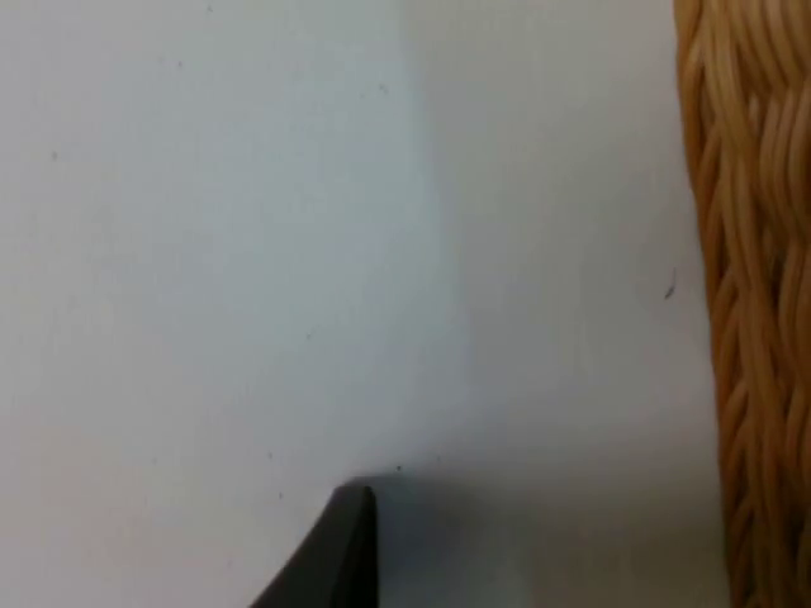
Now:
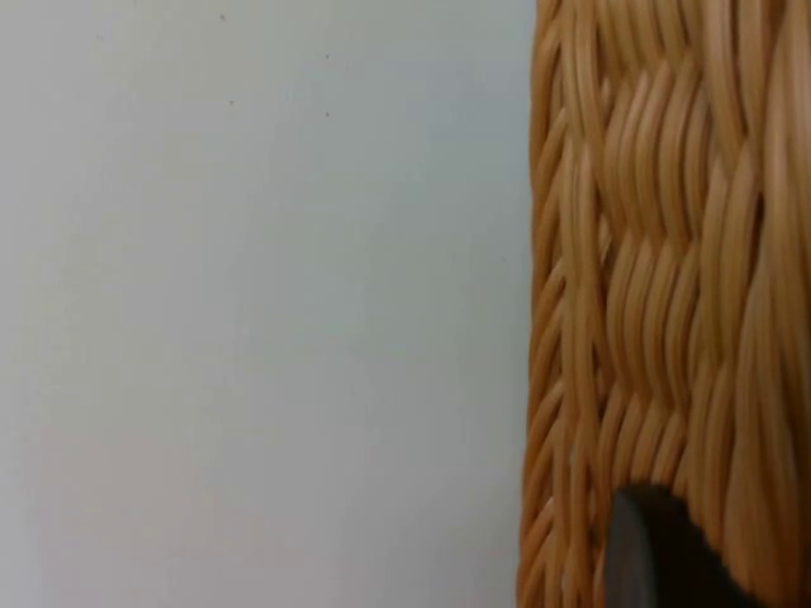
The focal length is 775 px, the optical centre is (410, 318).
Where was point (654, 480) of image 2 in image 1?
moved
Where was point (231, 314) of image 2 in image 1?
out of view
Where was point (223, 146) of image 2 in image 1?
out of view
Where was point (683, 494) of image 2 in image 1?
moved
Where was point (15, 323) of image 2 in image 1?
out of view
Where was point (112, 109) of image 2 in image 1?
out of view
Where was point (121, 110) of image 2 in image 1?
out of view
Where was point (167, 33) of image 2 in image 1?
out of view
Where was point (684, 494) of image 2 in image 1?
moved
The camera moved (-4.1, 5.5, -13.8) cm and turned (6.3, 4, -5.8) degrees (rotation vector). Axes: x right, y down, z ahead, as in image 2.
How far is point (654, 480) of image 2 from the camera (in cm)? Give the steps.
In image 1: it moved, so can't triangulate
Depth by eye ≈ 12.5 cm
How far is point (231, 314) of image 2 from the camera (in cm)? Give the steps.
In image 1: out of view, so can't triangulate
Depth by eye ≈ 22.3 cm
